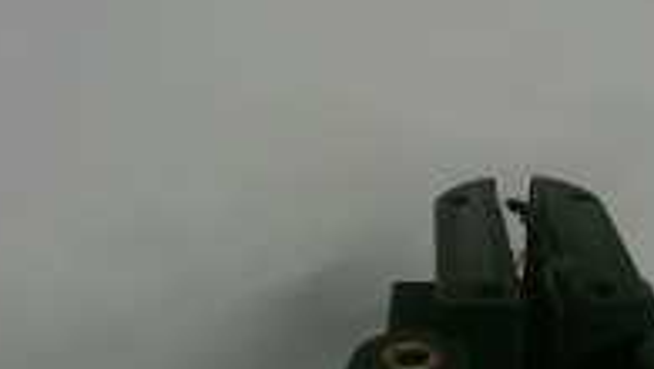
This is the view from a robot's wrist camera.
depth of the spot at x=585, y=306: 7.4 cm
lens-to-spot at x=243, y=363 distance: 14.3 cm
closer to viewer the spot at x=58, y=357 vs the spot at x=296, y=109: the spot at x=58, y=357
further back: the spot at x=256, y=162 or the spot at x=457, y=303: the spot at x=256, y=162
the spot at x=109, y=109 distance from lens: 17.8 cm
